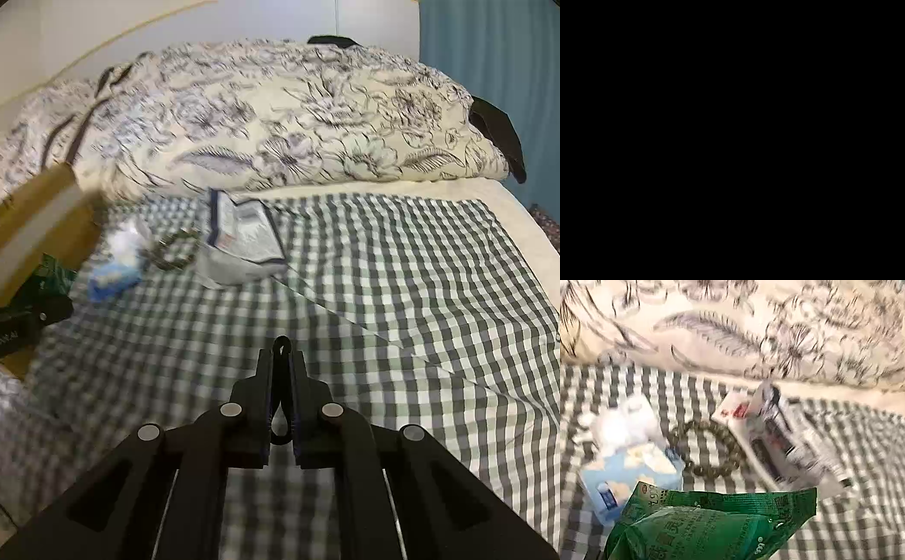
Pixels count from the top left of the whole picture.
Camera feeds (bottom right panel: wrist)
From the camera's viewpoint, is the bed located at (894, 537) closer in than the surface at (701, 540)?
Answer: no
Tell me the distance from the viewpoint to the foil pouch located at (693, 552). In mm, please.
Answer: 84 millimeters
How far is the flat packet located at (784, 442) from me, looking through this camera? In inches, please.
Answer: 10.2 inches
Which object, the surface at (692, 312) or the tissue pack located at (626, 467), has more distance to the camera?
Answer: the surface at (692, 312)
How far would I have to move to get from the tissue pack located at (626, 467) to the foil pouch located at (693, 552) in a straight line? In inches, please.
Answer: 6.2 inches
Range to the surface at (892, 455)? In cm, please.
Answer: 36.3 centimeters
